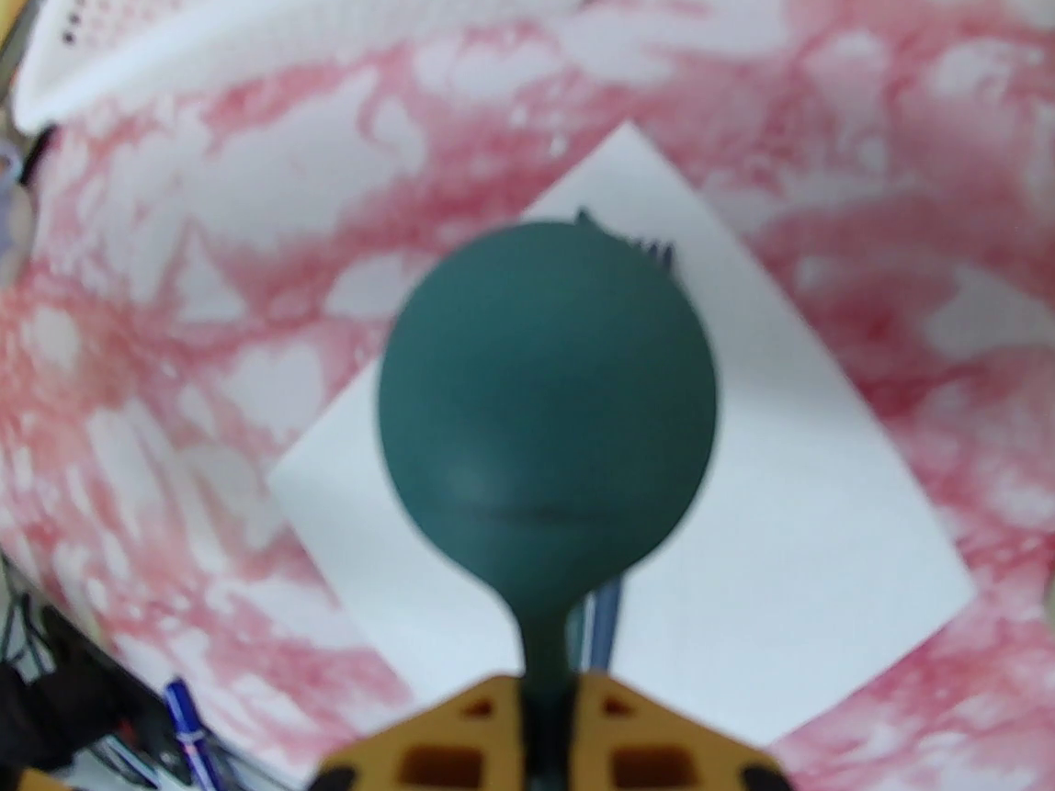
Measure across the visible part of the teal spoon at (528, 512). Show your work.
True size ~ 3.3 cm
Opposite edges: (384, 456), (643, 557)
Size in pixels = sqrt((643 - 384)**2 + (557 - 456)**2) = 278 px
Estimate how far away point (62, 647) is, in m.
0.300
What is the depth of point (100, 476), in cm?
28.9
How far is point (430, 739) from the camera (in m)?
0.068
